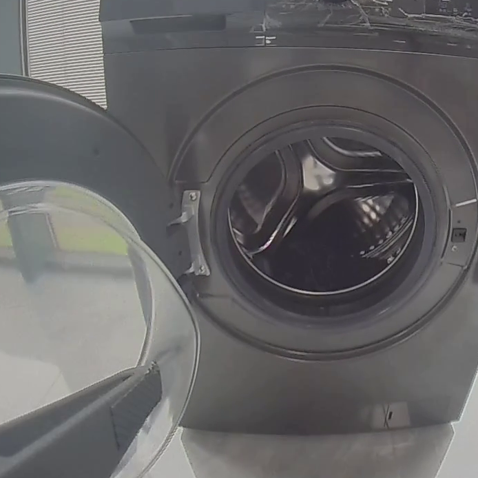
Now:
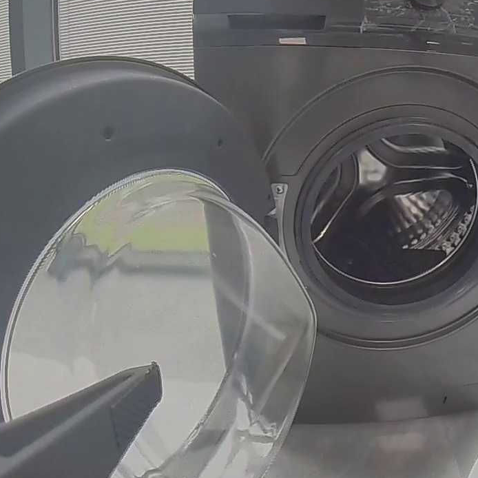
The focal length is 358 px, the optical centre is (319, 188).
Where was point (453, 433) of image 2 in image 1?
[401, 449]
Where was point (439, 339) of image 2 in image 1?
[377, 353]
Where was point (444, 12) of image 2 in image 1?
[355, 3]
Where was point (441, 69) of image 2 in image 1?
[357, 66]
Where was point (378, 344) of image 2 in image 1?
[311, 356]
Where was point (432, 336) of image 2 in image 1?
[369, 349]
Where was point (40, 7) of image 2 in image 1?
[8, 12]
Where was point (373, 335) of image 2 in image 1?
[305, 347]
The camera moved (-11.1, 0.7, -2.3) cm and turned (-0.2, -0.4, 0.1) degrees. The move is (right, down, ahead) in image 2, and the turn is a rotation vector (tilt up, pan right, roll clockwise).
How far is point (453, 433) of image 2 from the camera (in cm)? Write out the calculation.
Match in image 1: (401, 449)
Lens distortion: too large to triangulate
Estimated depth ≈ 63.6 cm
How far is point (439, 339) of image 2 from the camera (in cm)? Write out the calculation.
Match in image 1: (377, 353)
Lens distortion: too large to triangulate
Estimated depth ≈ 59.0 cm
